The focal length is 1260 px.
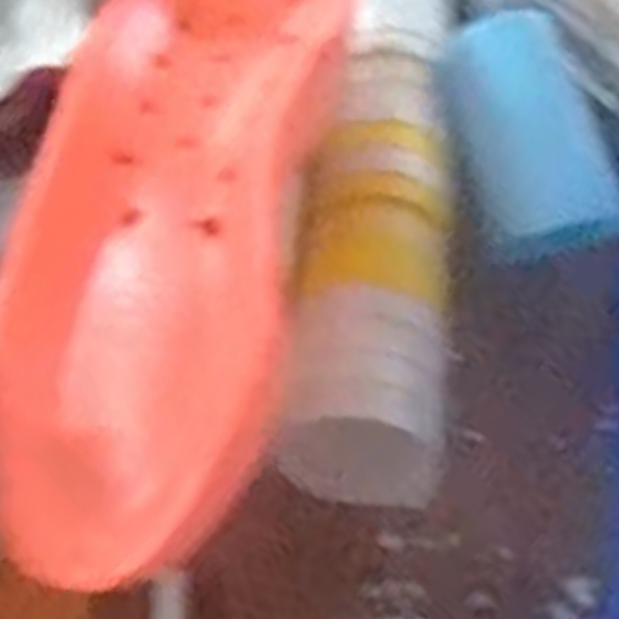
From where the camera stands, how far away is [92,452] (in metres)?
0.443

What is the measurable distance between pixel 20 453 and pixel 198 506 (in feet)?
0.246

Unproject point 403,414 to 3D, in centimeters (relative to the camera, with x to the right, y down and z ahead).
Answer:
(3.5, 4.0, 48.7)

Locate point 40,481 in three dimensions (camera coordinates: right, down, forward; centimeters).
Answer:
(-9.4, 6.0, 43.4)

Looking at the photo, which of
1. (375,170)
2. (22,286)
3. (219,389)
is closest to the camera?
(219,389)

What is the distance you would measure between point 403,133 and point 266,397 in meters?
0.192

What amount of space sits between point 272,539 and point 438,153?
0.195 meters

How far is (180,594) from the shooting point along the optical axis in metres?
0.463

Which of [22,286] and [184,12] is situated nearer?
[22,286]

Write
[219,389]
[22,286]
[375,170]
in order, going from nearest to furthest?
1. [219,389]
2. [22,286]
3. [375,170]

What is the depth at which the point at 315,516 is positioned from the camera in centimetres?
50.3

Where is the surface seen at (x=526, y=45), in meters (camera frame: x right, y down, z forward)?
(0.098, -0.121, 0.583)

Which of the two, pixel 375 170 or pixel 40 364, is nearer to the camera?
pixel 40 364

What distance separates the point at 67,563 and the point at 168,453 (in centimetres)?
5.0

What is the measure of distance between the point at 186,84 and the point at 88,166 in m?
0.060

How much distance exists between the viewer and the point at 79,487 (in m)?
0.431

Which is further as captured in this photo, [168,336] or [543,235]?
[543,235]

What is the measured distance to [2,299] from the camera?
0.477m

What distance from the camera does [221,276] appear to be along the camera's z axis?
0.466 m

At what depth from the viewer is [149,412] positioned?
446 millimetres

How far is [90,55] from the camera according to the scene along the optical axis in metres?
0.523

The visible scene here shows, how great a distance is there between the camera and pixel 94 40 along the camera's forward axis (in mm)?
529

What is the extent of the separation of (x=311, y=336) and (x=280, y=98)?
0.094 metres
